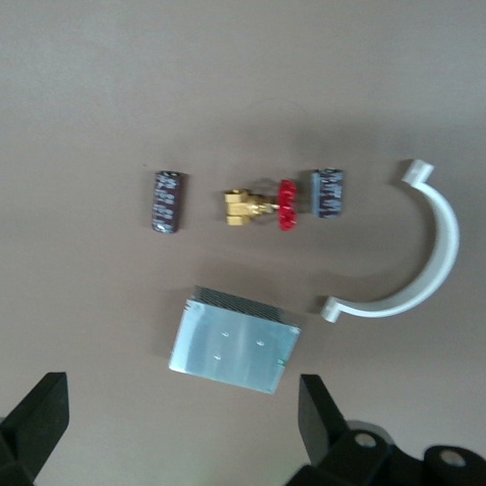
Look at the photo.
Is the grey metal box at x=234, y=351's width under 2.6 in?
no
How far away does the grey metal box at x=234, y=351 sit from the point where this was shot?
17.9 in
